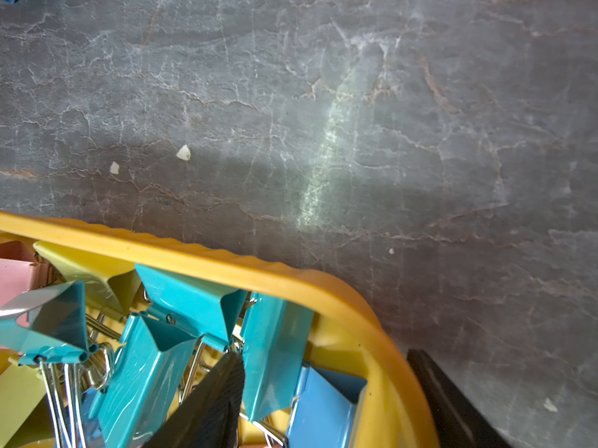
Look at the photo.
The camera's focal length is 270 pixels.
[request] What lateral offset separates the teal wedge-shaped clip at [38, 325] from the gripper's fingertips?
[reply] Best guess: 0.121 m left.
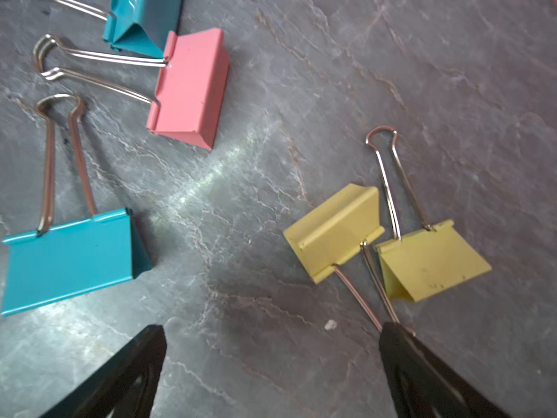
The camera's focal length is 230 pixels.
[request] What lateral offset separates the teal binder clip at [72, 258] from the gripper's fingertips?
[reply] Best guess: 0.089 m left.
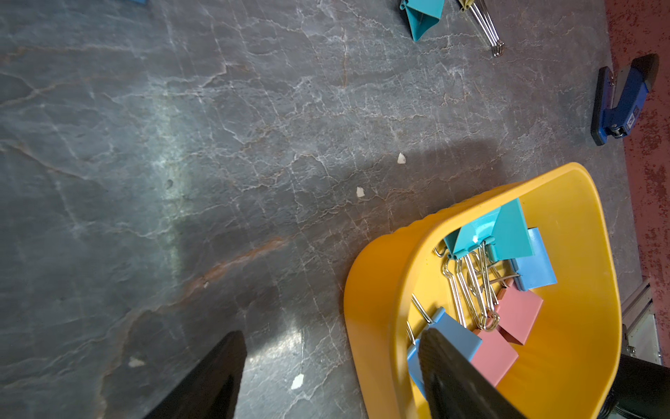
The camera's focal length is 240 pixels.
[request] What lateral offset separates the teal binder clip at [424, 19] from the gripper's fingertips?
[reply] Best guess: 0.075 m right.
